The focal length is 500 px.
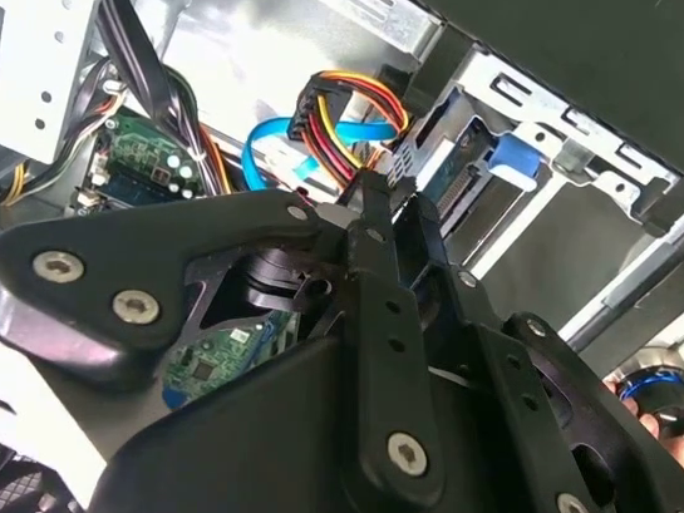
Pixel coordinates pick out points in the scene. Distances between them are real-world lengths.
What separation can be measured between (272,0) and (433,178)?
0.17 metres

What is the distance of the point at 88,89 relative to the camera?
22.7 centimetres

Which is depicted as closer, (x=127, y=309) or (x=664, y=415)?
(x=127, y=309)

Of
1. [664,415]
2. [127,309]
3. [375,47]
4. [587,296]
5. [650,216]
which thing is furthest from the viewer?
[664,415]

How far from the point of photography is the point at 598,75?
0.433 ft

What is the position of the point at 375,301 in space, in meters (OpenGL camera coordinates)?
(0.006, -0.008, -0.090)

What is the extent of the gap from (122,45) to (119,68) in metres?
0.02

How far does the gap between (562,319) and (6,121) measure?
212 millimetres

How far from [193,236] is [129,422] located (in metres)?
0.03

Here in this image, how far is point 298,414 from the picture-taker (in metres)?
0.07

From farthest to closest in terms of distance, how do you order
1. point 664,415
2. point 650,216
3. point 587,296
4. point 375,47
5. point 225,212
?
point 664,415 → point 375,47 → point 587,296 → point 650,216 → point 225,212

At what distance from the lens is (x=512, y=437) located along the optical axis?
0.248 feet

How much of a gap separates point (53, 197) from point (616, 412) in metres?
0.37

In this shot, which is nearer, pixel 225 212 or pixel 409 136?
pixel 225 212

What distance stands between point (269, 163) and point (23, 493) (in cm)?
28.3

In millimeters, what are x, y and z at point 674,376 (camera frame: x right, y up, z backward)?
(276, -100, -406)

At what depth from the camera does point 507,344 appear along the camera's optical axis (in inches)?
3.86

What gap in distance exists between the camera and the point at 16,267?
66 mm

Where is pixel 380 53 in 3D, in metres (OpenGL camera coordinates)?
(0.024, 0.123, -0.296)

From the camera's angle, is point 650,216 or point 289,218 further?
point 650,216

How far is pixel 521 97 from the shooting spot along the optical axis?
140mm

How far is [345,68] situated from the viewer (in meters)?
0.30

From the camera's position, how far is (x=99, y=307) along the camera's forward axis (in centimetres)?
6.7
